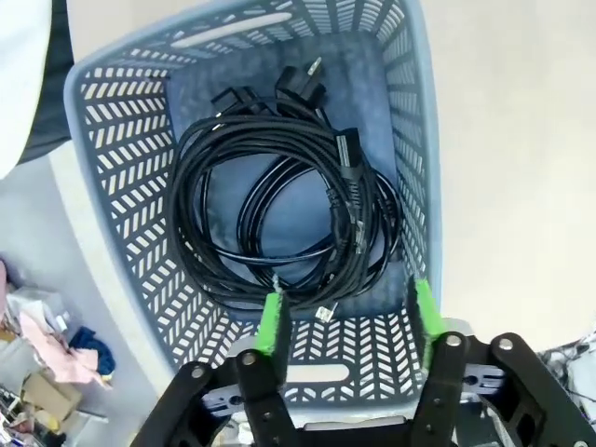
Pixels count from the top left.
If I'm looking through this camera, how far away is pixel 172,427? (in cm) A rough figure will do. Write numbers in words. Eight centimetres
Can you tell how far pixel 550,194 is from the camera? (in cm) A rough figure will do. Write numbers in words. Twenty-seven centimetres
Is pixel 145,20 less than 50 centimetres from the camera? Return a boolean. True
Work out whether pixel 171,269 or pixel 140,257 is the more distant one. Pixel 171,269
